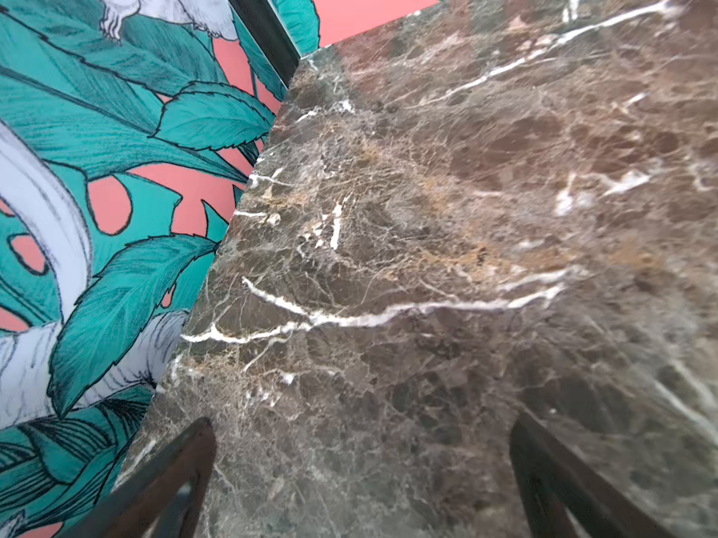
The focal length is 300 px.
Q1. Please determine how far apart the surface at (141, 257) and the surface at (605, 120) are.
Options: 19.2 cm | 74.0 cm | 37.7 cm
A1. 37.7 cm

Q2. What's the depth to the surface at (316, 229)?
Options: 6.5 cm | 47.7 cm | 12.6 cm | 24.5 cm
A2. 24.5 cm

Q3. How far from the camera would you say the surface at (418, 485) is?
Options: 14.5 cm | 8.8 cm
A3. 14.5 cm

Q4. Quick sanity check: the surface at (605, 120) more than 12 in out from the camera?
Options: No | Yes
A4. No

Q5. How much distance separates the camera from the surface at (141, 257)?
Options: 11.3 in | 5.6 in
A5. 11.3 in

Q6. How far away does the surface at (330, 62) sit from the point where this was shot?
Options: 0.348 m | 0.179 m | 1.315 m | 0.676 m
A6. 0.348 m

